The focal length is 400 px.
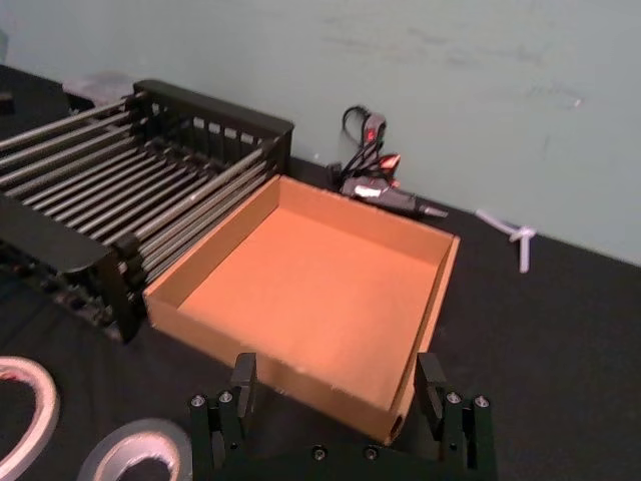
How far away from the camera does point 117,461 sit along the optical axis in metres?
0.224

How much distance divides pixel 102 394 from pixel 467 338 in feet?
0.929

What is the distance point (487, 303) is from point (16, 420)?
374 millimetres

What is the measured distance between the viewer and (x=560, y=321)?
361mm

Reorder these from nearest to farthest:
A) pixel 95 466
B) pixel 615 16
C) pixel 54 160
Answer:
1. pixel 95 466
2. pixel 615 16
3. pixel 54 160

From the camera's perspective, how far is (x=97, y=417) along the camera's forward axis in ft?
0.833

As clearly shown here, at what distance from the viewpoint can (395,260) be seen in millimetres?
402

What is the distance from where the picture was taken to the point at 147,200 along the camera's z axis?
40.9 cm

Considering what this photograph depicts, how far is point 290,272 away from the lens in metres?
0.374

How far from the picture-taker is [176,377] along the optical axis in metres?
0.281

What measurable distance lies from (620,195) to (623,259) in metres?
0.082

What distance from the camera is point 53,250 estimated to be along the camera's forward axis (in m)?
0.242

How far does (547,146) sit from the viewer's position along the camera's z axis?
407 millimetres

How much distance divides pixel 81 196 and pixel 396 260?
1.086 feet

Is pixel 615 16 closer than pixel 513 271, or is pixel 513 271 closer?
pixel 615 16

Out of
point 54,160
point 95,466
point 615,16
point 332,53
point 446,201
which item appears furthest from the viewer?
point 446,201

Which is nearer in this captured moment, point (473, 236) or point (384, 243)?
point (384, 243)

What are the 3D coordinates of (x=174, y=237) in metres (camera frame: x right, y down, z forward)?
(-0.117, -0.007, 0.312)

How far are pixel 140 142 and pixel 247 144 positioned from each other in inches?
6.24

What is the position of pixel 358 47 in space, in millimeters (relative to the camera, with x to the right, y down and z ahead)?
(38, -219, 432)

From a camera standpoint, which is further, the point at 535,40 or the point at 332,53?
the point at 332,53

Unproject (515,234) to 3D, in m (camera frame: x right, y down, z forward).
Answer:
(0.213, -0.013, 0.436)

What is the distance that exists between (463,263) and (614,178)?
0.572 feet
